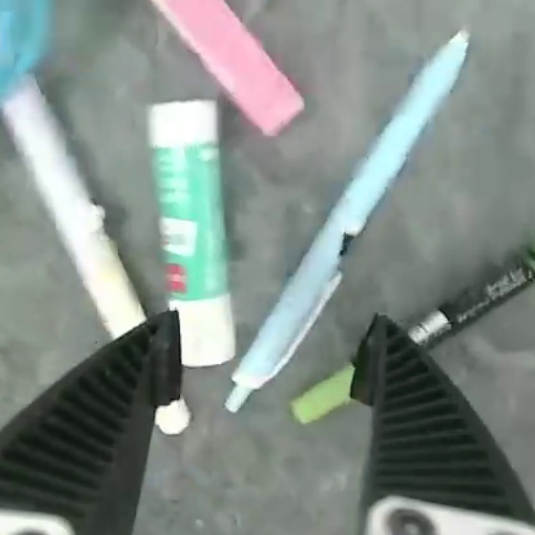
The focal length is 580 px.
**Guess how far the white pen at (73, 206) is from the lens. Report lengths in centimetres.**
roughly 19 cm

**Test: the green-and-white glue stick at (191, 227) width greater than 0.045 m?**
nope

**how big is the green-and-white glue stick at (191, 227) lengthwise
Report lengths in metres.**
roughly 0.08 m

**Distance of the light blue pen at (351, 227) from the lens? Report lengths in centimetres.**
roughly 20 cm

